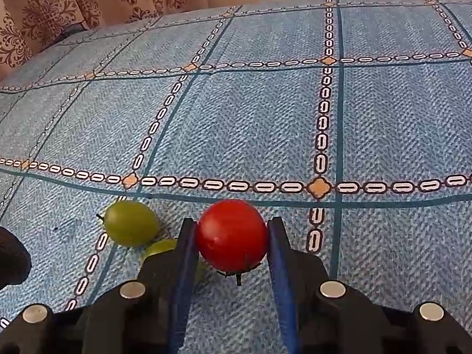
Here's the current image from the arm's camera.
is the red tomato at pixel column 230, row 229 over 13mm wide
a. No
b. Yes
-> b.
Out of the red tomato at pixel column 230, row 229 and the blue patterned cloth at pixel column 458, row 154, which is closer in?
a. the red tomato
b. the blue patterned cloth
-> a.
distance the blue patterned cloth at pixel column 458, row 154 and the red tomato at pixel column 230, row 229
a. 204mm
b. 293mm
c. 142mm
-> c.
